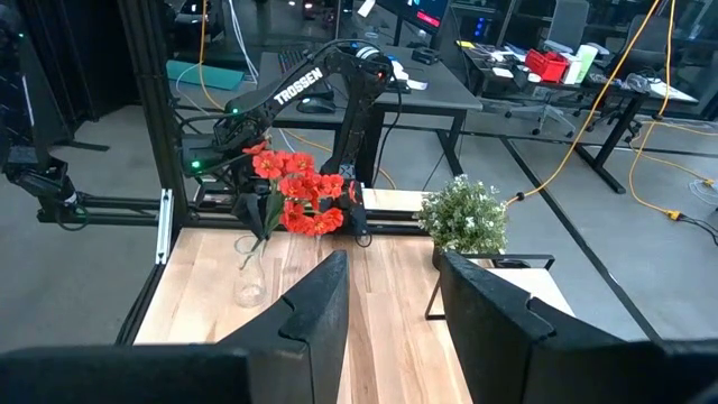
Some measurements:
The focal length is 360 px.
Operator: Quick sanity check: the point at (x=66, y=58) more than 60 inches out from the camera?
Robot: yes
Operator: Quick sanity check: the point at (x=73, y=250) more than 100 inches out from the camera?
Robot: no
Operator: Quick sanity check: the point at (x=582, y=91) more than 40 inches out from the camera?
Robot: yes
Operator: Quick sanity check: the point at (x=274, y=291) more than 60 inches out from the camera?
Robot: no
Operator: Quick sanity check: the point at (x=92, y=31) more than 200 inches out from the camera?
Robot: no
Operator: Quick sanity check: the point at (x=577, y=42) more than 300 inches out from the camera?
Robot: no
